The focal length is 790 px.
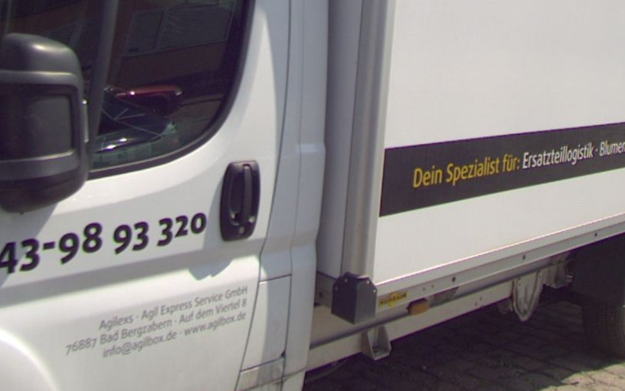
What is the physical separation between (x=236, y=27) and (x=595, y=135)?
6.47 feet

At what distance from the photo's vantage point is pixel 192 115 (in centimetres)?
220

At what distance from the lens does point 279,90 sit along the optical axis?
231 centimetres

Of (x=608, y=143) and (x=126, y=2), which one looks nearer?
(x=126, y=2)

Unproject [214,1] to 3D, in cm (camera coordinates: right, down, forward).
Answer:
(-26, -49, 205)

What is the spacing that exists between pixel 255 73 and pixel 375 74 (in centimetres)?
43

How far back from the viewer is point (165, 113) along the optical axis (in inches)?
82.4

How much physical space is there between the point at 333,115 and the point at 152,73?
1020 millimetres

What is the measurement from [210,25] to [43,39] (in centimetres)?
51

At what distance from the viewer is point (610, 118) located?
352cm

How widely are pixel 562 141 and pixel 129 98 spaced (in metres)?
2.02

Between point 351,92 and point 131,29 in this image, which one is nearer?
point 131,29

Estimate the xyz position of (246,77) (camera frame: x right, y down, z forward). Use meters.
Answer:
(-0.18, -0.32, 2.20)

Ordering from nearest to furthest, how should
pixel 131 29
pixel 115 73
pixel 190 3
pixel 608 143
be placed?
pixel 131 29 < pixel 115 73 < pixel 190 3 < pixel 608 143

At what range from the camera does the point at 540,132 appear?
3063mm

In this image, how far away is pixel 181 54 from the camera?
6.75ft

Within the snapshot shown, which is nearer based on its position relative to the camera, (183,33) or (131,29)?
(131,29)

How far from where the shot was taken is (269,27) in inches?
85.6

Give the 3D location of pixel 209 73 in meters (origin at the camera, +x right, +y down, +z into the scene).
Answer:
(-0.28, -0.31, 2.12)

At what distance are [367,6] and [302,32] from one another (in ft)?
0.79

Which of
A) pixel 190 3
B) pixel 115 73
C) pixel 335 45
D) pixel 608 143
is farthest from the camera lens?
pixel 608 143

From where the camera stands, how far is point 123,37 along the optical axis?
188 centimetres

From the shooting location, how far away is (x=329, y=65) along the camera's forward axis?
97.4 inches
